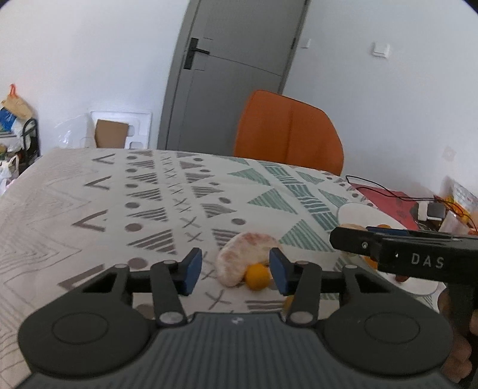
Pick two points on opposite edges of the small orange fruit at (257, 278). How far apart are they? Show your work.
Physical span ≈ 2.6 cm
Edge pixels: (252, 264), (261, 290)
Span in the image = √((261 − 252)² + (290 − 264)²) = 28 px
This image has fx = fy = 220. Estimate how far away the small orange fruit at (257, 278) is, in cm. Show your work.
Distance = focal length × physical span / span in the image = 220 × 2.6 / 28 = 20.4 cm
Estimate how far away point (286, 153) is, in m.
0.80
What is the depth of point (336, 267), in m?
0.25
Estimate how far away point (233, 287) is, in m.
0.19
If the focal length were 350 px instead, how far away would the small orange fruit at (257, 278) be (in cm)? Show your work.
Distance = focal length × physical span / span in the image = 350 × 2.6 / 28 = 32.5 cm
